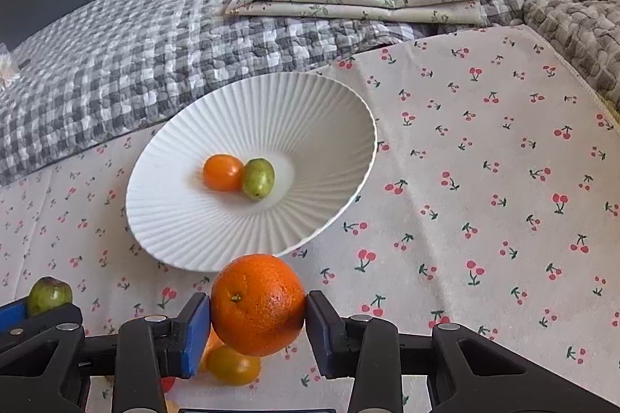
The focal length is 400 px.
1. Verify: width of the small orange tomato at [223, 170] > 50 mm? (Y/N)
N.
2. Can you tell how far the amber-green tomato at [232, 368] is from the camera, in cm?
23.7 cm.
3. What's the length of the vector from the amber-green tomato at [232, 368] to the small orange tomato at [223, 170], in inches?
6.6 in.
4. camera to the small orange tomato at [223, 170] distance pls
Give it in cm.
34.1 cm.
